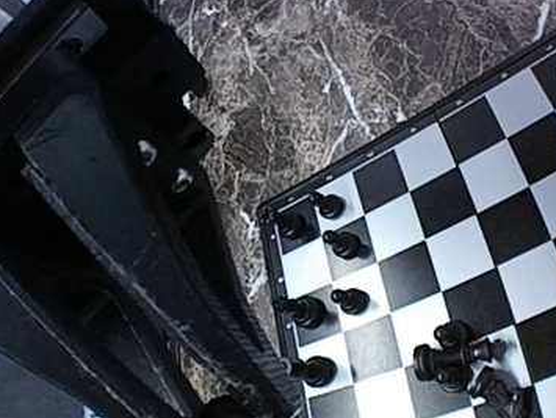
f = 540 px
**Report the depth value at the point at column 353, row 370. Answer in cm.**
Somewhere near 29.4 cm.

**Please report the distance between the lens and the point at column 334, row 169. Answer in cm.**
Around 34.9 cm.

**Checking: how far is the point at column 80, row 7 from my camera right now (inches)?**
Estimated at 4.3 in.

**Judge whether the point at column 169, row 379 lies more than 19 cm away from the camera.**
no

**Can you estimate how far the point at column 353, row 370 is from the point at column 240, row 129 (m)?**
Straight line: 0.228 m.

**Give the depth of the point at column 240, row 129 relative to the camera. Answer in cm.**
The depth is 44.2 cm.

